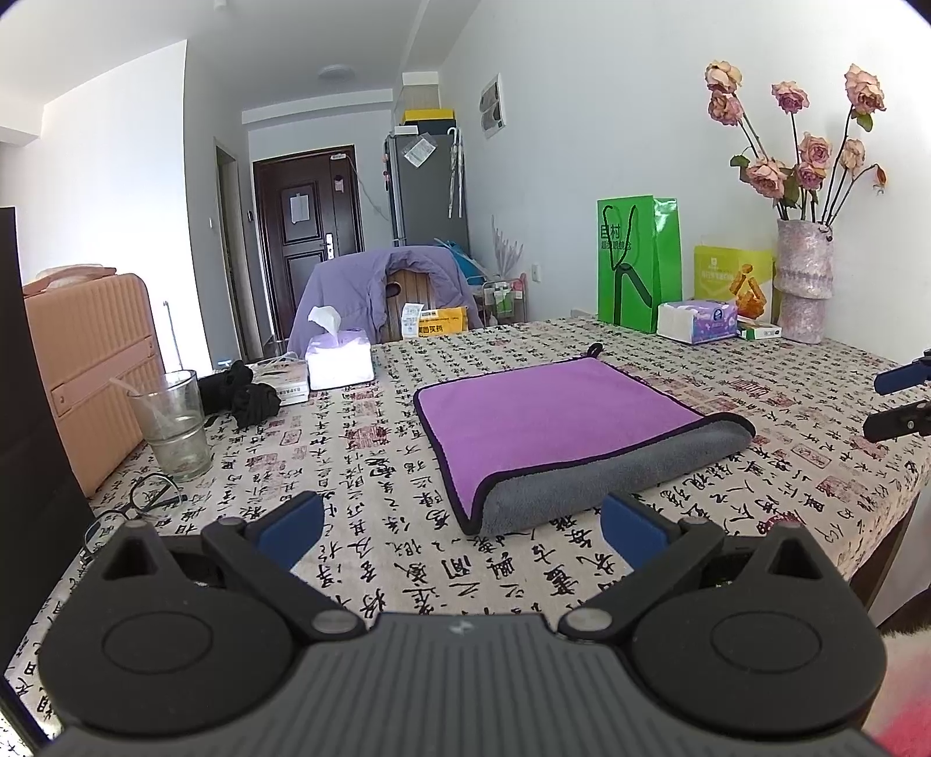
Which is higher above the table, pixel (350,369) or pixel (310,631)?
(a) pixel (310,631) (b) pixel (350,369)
a
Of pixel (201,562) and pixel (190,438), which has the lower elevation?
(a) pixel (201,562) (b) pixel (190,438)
b
